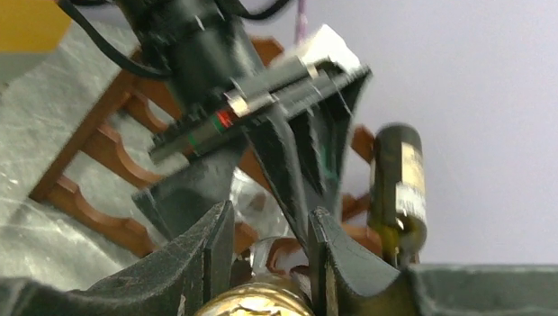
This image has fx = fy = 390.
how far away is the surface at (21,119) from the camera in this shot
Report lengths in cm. 50.4 centimetres.
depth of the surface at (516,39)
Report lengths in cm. 58.7 centimetres.
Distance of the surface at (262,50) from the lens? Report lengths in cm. 52.3 centimetres.
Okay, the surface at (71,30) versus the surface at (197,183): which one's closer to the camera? The surface at (197,183).
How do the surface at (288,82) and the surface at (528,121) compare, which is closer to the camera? The surface at (288,82).
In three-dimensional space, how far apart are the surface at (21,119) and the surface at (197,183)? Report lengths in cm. 38.5 centimetres.
